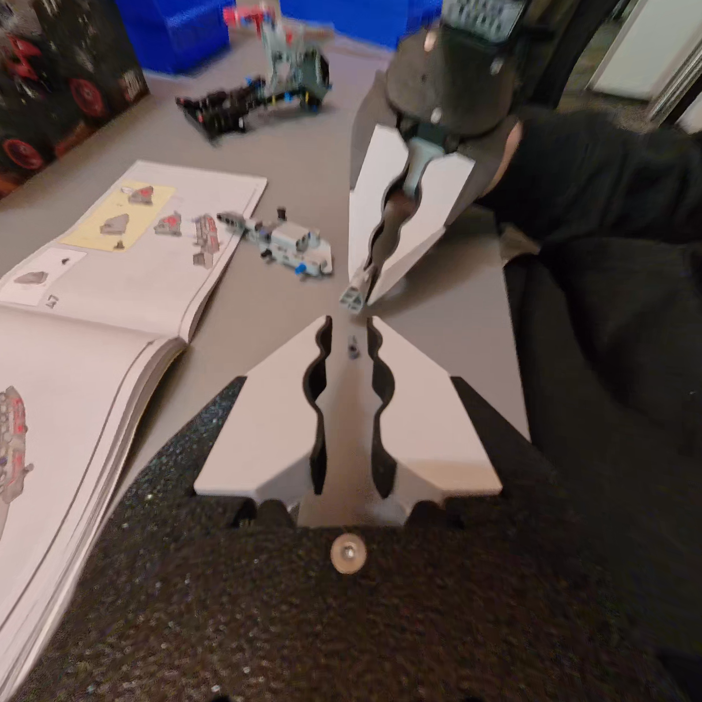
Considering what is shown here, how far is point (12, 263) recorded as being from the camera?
209 millimetres

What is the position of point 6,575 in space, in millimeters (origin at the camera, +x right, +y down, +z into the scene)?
(-143, 93, 122)

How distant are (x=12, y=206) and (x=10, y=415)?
20.9cm

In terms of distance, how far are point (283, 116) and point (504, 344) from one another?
0.386 meters

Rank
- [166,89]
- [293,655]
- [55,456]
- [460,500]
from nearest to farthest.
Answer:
1. [293,655]
2. [460,500]
3. [55,456]
4. [166,89]

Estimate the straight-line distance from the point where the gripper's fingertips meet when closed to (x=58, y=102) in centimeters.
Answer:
36.1

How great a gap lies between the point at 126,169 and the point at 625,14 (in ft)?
21.811

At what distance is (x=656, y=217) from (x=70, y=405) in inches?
17.07

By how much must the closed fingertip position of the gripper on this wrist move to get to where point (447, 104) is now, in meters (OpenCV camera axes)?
(0.056, -0.128, 0.017)

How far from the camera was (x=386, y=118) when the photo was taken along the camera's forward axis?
0.580 ft

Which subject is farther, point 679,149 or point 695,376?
point 679,149

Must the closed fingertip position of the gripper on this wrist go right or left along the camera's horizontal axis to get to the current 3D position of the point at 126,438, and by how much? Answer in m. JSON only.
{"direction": "left", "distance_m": 0.113}

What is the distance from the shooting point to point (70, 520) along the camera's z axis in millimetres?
132

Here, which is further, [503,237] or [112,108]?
[112,108]

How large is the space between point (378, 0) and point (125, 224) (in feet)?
2.070

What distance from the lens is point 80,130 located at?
0.964 ft

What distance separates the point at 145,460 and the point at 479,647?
16.7 centimetres

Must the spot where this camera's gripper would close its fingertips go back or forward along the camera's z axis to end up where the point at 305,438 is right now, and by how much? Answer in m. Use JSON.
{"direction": "back", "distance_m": 0.078}

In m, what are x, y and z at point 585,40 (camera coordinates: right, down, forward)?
(0.646, -0.856, 0.811)

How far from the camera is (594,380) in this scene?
0.662 feet

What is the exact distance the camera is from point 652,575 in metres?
0.139

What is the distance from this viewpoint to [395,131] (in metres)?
0.177

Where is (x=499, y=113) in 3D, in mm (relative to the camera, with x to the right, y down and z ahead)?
(85, -135, 168)

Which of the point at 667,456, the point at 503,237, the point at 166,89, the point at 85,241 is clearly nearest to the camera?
the point at 667,456

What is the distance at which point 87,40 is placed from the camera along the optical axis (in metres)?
0.283

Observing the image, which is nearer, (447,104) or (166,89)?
(447,104)

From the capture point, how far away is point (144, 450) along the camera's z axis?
0.154m
